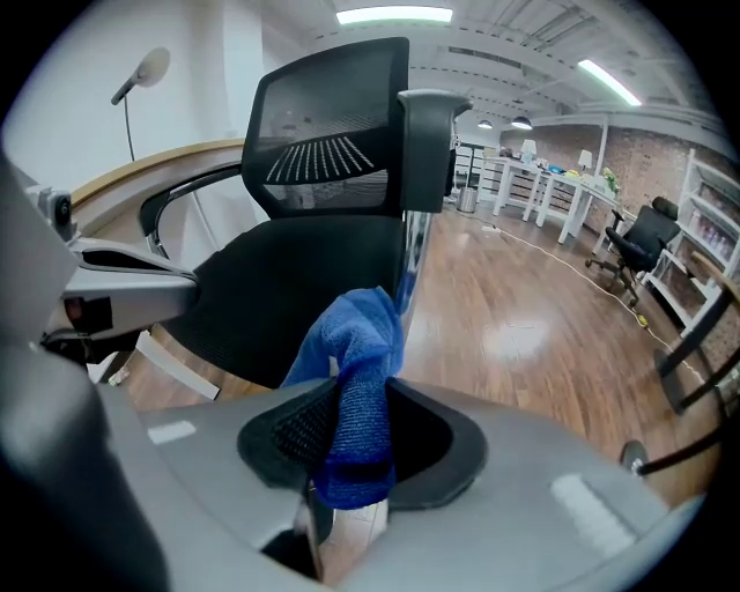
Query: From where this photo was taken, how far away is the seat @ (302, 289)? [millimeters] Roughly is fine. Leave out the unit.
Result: 258
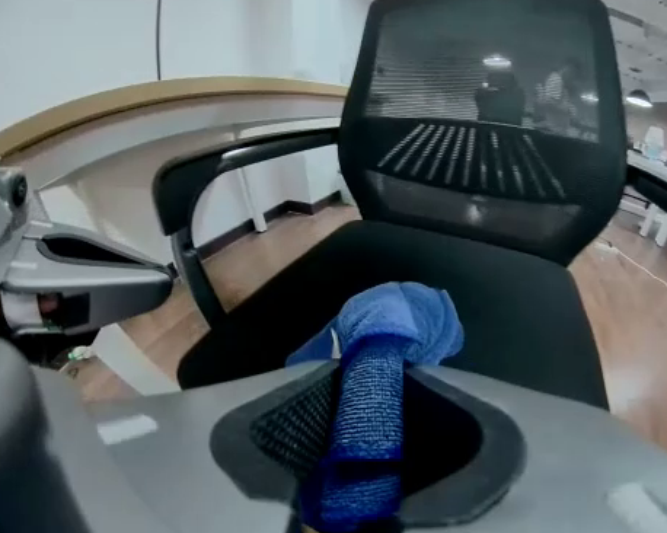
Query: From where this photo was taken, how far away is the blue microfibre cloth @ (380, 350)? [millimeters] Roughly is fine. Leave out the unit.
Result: 94
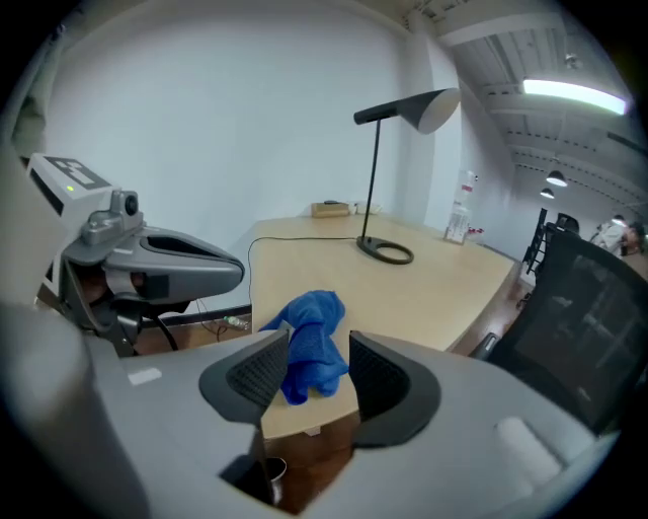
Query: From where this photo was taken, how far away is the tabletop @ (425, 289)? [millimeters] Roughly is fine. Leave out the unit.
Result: 318
